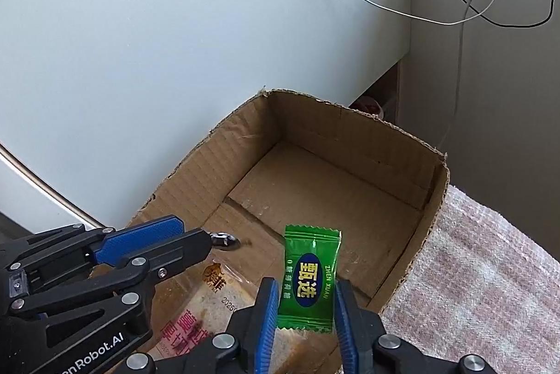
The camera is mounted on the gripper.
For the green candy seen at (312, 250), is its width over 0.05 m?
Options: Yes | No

No

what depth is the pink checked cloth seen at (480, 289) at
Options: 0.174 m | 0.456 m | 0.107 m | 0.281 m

0.174 m

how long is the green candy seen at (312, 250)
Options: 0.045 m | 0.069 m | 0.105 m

0.045 m

